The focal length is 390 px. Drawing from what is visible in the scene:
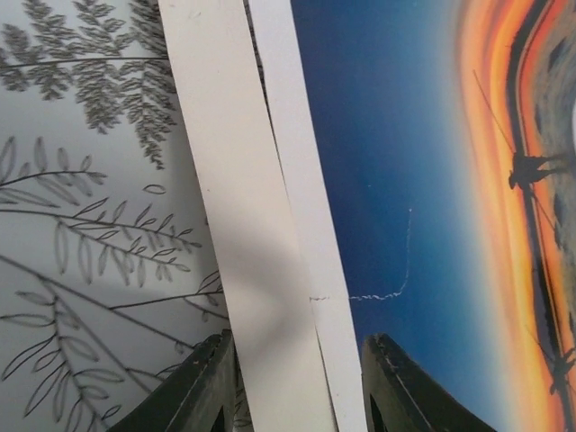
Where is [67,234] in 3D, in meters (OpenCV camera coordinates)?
(-0.045, 0.004, 0.080)

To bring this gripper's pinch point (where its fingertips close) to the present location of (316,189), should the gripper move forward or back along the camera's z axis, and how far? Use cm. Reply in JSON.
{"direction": "forward", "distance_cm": 2.2}

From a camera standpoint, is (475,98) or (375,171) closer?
(375,171)

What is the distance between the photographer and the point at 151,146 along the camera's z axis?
93 mm

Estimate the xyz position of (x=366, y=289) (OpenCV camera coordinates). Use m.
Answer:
(0.026, 0.024, 0.127)

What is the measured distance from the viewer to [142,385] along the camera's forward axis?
0.283 ft

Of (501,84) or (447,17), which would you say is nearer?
(447,17)

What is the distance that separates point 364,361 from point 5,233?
0.263 feet

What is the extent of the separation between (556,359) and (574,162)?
0.480 ft

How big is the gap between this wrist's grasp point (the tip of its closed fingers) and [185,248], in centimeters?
3.8

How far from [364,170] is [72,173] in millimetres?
88

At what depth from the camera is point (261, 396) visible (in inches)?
3.83

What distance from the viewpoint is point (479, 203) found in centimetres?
18.3

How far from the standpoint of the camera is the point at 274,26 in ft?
0.375

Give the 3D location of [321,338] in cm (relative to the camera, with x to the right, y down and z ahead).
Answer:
(1.0, 3.5, 11.1)

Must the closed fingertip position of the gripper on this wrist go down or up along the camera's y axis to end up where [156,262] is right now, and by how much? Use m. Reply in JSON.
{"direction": "up", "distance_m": 0.023}

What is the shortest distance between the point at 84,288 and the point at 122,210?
0.061 ft

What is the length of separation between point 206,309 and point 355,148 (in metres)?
0.072

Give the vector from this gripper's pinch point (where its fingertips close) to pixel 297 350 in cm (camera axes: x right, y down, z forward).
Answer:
(0.0, 0.2, 0.9)

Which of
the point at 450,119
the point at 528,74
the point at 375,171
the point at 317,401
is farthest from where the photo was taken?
the point at 528,74

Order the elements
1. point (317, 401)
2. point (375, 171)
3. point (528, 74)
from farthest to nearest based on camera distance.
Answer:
point (528, 74)
point (375, 171)
point (317, 401)

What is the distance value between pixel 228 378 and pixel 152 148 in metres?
0.056

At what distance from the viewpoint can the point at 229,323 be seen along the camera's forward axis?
101 millimetres

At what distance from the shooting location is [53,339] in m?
0.077

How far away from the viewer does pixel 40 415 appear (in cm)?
7.4

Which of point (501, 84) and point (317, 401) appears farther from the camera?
point (501, 84)

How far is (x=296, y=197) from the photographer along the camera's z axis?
11.2cm
